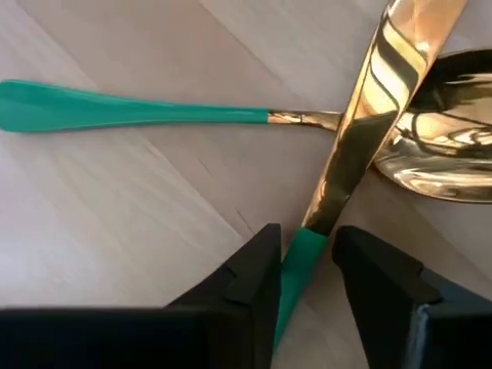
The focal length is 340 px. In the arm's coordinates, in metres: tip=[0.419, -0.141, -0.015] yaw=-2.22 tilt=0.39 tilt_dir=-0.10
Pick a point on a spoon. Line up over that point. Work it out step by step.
Spoon: at (489, 123)
Where the gripper would land: (314, 240)
Gap right in the picture ≈ 0.048 m
Gap up in the picture ≈ 0.034 m
Picture right, in the arm's axes = (cos(yaw), sin(yaw)) = (cos(-2.22), sin(-2.22)) = (-0.605, -0.797)
Picture up, in the arm's axes = (-sin(yaw), cos(yaw)) = (0.797, -0.605)
Move = gap right × picture right + gap up × picture up = 0.048 × (-0.605, -0.797) + 0.034 × (0.797, -0.605) = (-0.002, -0.059) m
Goal = tip + move = (0.419, -0.141) + (-0.002, -0.059) = (0.417, -0.200) m
Distance to move = √((-0.002)² + (-0.059)²) = 0.059 m
Lined up already (within 0.02 m)? 0.059 ≥ 0.02, so no
